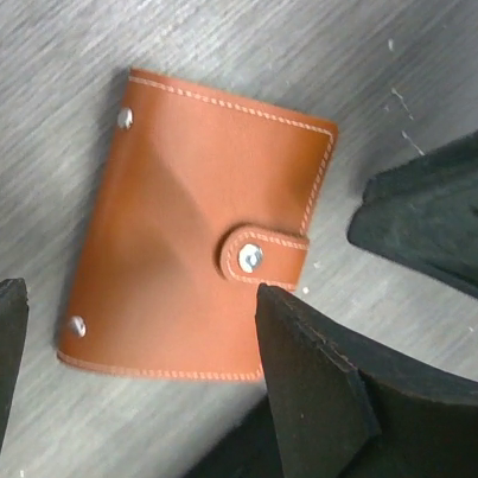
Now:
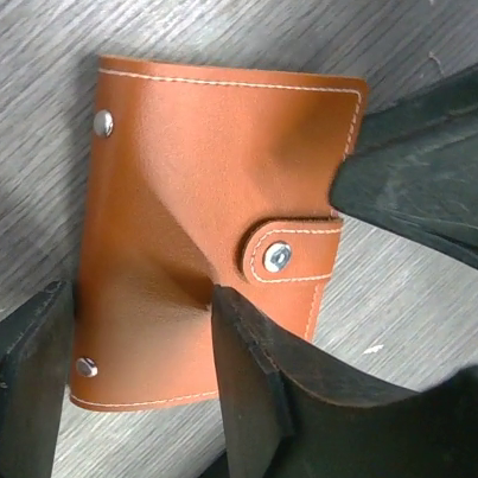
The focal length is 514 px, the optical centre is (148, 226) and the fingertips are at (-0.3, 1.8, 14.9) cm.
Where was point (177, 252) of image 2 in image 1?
[170, 238]
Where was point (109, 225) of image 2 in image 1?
[118, 204]
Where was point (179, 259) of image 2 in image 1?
[172, 244]
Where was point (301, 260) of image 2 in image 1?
[272, 264]
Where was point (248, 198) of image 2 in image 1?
[232, 204]
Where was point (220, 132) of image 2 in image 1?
[215, 144]
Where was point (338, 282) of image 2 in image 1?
[320, 286]
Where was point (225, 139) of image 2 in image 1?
[220, 151]
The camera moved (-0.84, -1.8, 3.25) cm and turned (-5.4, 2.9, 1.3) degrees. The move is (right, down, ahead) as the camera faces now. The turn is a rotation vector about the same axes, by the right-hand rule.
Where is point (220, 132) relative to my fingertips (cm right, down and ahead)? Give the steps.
Same point in image 1: (215, 144)
Lens distortion: small
With the camera's turn undone = (215, 144) rotated by (5.4, -2.9, -1.3) degrees = (187, 93)
Disparity in y = 93 - 132 = -39 px
Pixels from centre = 93 - 226 = -133 px
Depth = (focal length * move down - pixels from centre * move ahead) / disparity = (514 * (-1.8) - (-133) * 3.25) / (-39) = (-925.2 - (-432.25)) / (-39) = -492.95 / (-39) = 12.6 cm
Right of the camera = (x - centre x) * depth / focal length = (220 - 148) * 12.6 / 514 = 1.8 cm
Down from the camera = (y - centre y) * depth / focal length = (132 - 226) * 12.6 / 514 = -2.3 cm
Offset = (right, down, depth) - fingertips = (1.8, -2.3, 12.6) - (-0.3, 1.8, 14.9) = (2.1, -4.1, -2.3) cm
Between the fingers? no
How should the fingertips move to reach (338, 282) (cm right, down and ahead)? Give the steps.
Same point in image 1: (320, 286)
Lens distortion: small
With the camera's turn undone = (320, 286) rotated by (5.4, -2.9, -1.3) degrees = (291, 233)
Disparity in y = 233 - 282 = -49 px
Pixels from centre = 233 - 226 = 7 px
Depth = (focal length * move down - pixels from centre * move ahead) / disparity = (514 * (-1.8) - 7 * 3.25) / (-49) = (-925.2 - 22.75) / (-49) = -947.95 / (-49) = 19.3 cm
Right of the camera = (x - centre x) * depth / focal length = (338 - 148) * 19.3 / 514 = 7.1 cm
Down from the camera = (y - centre y) * depth / focal length = (282 - 226) * 19.3 / 514 = 2.1 cm
Offset = (right, down, depth) - fingertips = (7.1, 2.1, 19.3) - (-0.3, 1.8, 14.9) = (7.4, 0.3, 4.4) cm
Between the fingers? no
